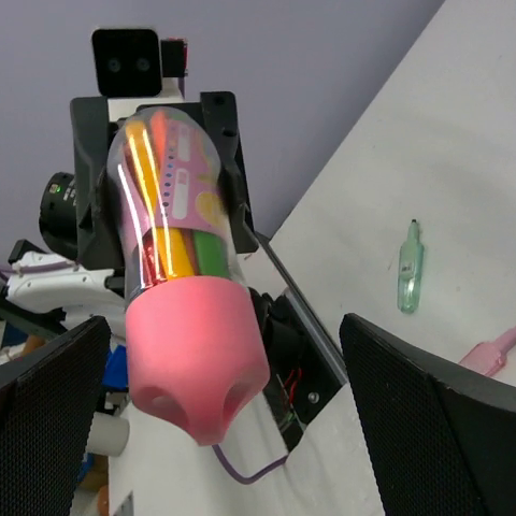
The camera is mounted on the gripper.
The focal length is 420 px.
### Find: distance between gripper tips and the pink highlighter at column 486, row 359.
a) 16.5 cm
b) 32.5 cm
b

